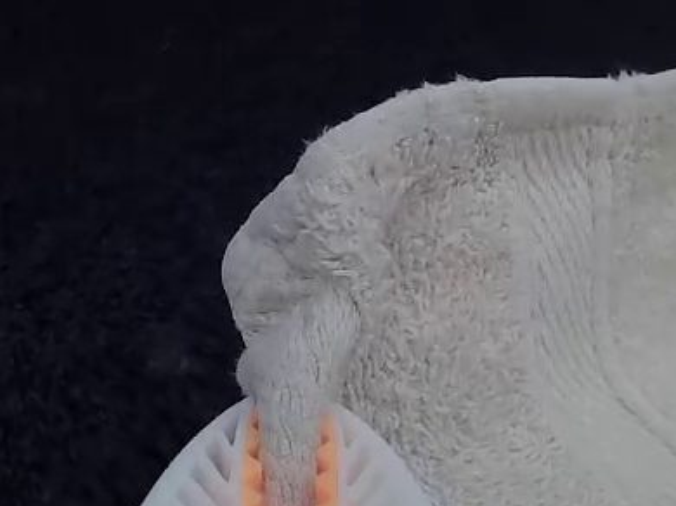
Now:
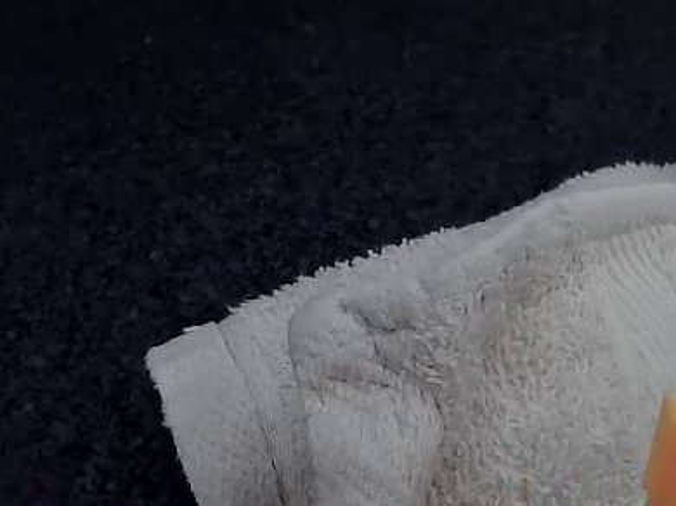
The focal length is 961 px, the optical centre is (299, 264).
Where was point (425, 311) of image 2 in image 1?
moved
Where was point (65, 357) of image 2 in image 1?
out of view
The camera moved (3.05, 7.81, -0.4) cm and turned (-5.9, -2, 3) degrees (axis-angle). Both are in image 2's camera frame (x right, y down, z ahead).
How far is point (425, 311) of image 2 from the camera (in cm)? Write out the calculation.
Match in image 1: it moved, so can't triangulate
Depth: about 11.7 cm
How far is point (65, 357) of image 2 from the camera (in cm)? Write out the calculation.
Match in image 1: out of view, so can't triangulate
Depth: about 18.2 cm
